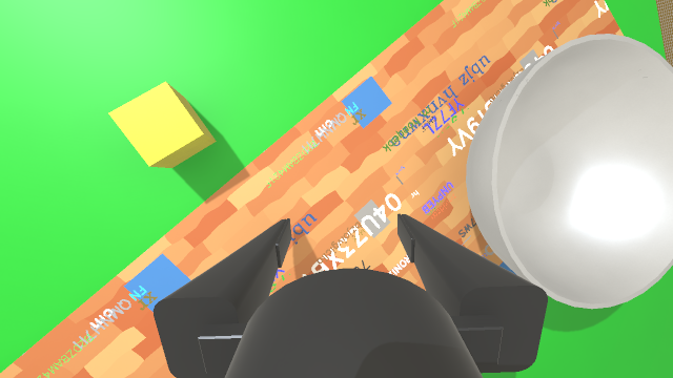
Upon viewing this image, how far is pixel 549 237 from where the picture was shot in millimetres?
217

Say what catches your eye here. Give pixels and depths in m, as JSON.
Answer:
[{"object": "bowl", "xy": [580, 171], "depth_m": 0.223}, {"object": "cube", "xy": [162, 127], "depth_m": 0.142}]

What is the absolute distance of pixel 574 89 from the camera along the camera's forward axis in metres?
0.199

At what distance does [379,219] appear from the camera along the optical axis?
201 millimetres

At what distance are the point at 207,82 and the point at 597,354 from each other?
1.291ft

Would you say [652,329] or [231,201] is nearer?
[231,201]

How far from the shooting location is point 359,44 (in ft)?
0.633

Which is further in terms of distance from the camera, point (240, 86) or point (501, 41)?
point (501, 41)

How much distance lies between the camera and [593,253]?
20.2 centimetres

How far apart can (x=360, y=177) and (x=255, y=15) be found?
4.96 inches

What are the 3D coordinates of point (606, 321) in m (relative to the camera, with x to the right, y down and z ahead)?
(0.246, 0.121, 0.253)

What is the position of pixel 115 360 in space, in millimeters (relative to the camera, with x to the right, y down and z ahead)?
(-135, 105, 169)

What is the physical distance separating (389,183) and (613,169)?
0.573 ft

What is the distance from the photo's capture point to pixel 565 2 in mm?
226

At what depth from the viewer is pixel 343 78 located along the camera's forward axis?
192mm

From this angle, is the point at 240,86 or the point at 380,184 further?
the point at 380,184

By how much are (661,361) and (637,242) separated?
0.611 ft

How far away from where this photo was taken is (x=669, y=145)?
7.45 inches
